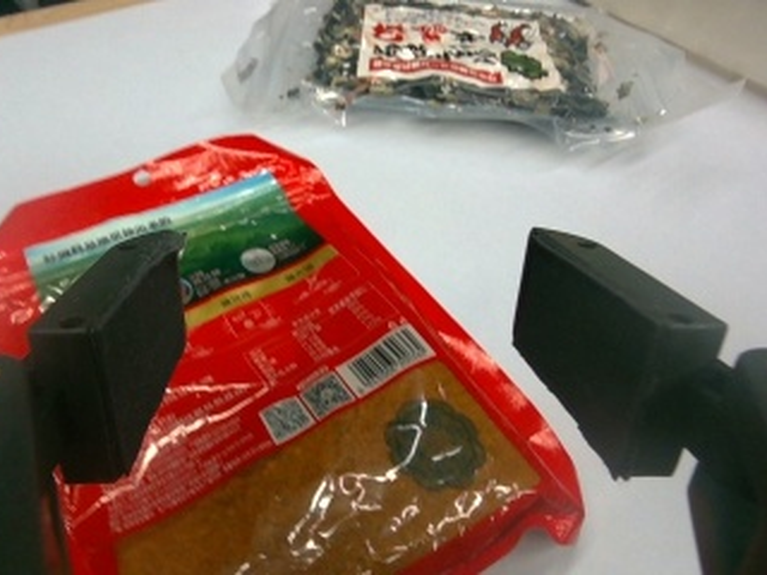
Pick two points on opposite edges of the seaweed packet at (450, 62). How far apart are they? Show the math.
True span ≈ 27.2 cm
Opposite edges: (244, 41), (681, 87)
Span in the image = √((681 − 244)² + (87 − 41)²) = 439 px
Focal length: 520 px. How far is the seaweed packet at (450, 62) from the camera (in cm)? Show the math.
Distance = focal length × true span ÷ span in the image = 520 × 27.2 ÷ 439 = 32.2 cm
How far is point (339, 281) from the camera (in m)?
0.202
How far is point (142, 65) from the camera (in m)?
0.324
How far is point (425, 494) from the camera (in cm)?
14.0
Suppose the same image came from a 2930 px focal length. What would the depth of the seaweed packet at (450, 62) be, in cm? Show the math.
Distance = focal length × true span ÷ span in the image = 2930 × 27.2 ÷ 439 = 181.5 cm
